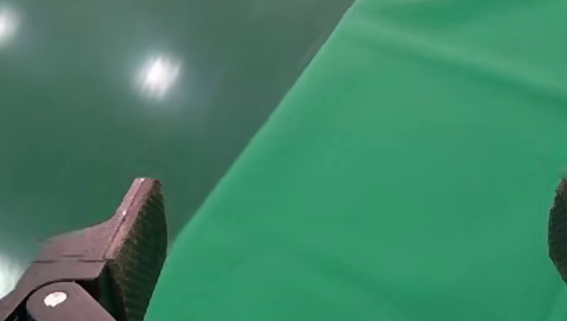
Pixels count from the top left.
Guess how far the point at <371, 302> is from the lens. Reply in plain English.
Roughly 0.494 metres.
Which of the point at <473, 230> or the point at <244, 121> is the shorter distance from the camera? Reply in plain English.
The point at <473, 230> is nearer the lens.
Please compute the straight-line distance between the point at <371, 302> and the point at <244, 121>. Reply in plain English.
Approximately 0.226 metres.
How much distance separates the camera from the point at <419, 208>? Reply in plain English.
The depth is 0.524 metres.
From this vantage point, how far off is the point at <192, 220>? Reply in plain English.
Around 0.570 metres.
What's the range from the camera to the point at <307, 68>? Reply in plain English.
About 0.625 metres.
